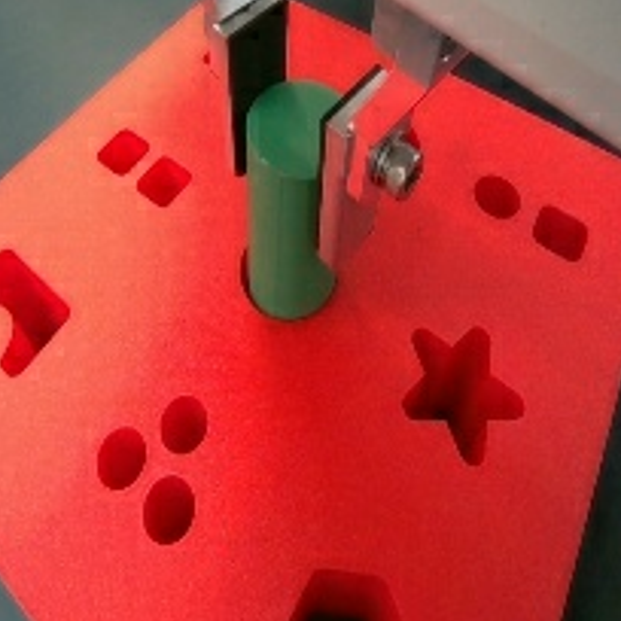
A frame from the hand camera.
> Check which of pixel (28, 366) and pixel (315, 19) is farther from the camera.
pixel (315, 19)
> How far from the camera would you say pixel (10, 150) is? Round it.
27 cm
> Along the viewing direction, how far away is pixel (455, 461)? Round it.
15 cm
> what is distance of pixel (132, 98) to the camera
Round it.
21 cm
